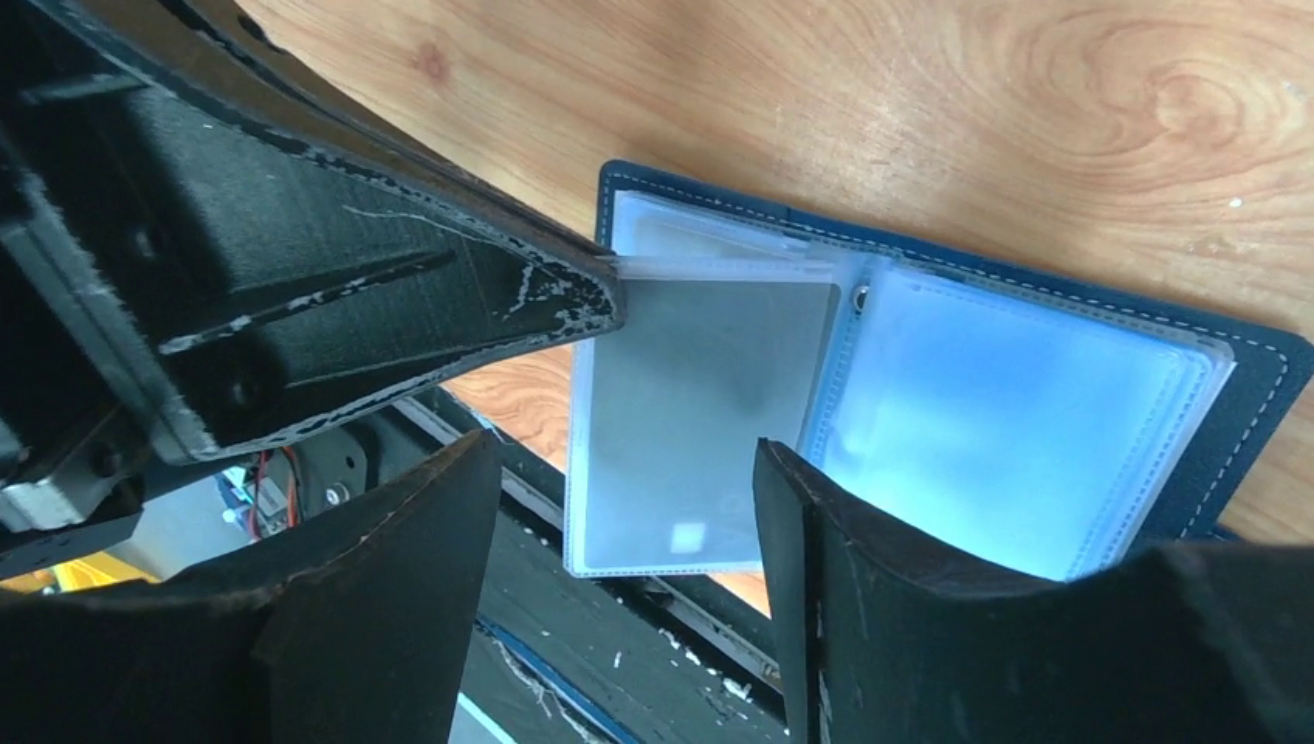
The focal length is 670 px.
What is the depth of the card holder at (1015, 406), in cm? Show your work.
Real span: about 13.4 cm
Edges: (577, 365), (1247, 463)
Apparent span = sqrt((1247 - 577)^2 + (463 - 365)^2) = 677 px
Depth = focal length * real span / apparent span = 670 * 13.4 / 677 = 13.3 cm
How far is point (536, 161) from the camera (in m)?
0.205
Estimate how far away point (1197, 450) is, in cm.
12.9
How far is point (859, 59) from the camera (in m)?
0.148
